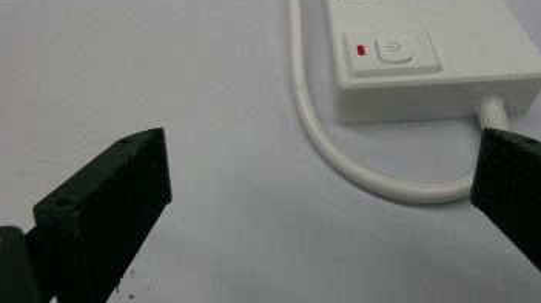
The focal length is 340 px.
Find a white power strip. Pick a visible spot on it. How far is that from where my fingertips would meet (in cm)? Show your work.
Where the fingertips would meet: at (315, 137), depth ≈ 11.2 cm
White power strip: at (433, 49), depth ≈ 14.6 cm
Forward = object depth - fingertip depth = 14.6 - 11.2 = 3.4 cm
Right of the fingertips ≈ 5.4 cm
Down from the fingertips ≈ -3.6 cm
Straight-line distance = √(forward² + right² + down²) = √(3.4² + 5.4² + (-3.6)²) = 7.3 cm
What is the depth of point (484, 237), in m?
0.12
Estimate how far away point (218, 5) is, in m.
0.23
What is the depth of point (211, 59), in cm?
19.2
